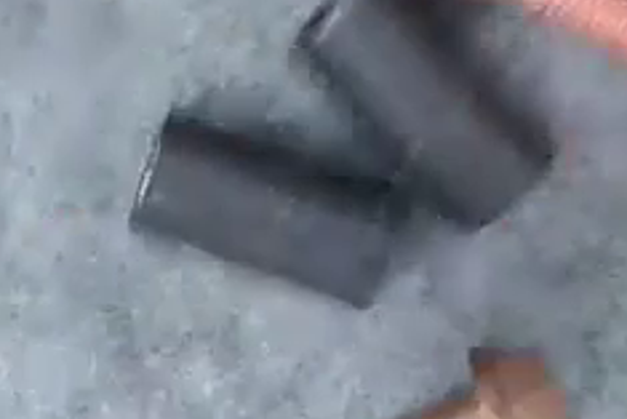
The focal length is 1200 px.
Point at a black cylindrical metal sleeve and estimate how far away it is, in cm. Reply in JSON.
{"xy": [230, 196], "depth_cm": 15.4}
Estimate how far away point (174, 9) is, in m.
0.162
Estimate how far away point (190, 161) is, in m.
0.153
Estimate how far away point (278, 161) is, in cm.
15.7
